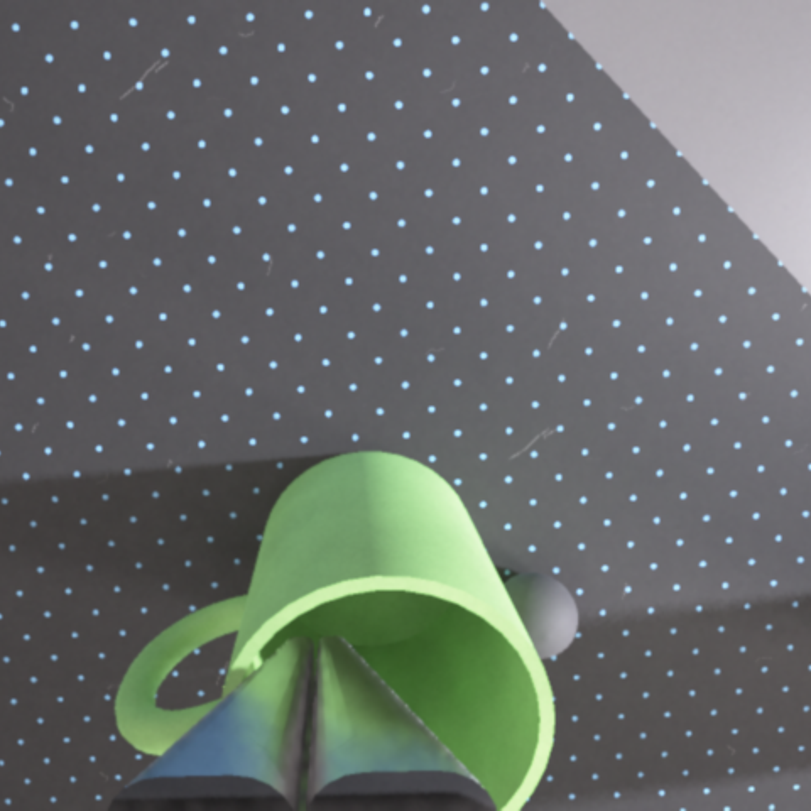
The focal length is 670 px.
Wrist-cam up/down from the gripper's centerline toward the surface at (519,495) ... up
the ball left/right of gripper ... right
the mug side relative to gripper (left/right) ... right
